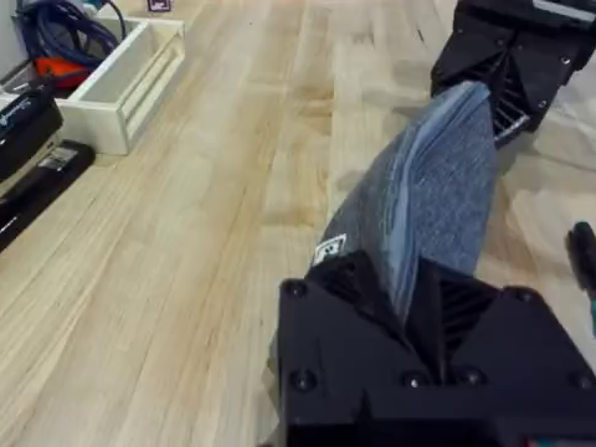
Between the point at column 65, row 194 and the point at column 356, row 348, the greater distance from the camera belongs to the point at column 65, row 194.
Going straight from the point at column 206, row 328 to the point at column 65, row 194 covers 16.3 centimeters.
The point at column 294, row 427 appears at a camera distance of 9.7 centimeters.
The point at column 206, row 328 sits 25.4 centimeters from the camera.
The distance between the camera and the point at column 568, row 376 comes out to 10.8 centimeters.
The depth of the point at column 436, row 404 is 9.0 centimeters.
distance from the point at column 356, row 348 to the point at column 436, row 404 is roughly 2.9 centimeters
